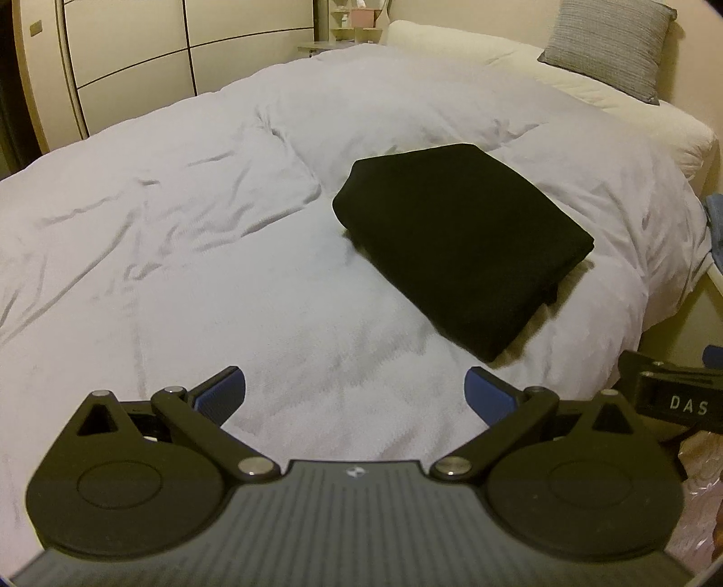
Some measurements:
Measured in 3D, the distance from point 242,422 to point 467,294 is 220 mm.
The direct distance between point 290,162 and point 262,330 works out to 378 mm.
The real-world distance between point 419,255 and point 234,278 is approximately 208 mm.
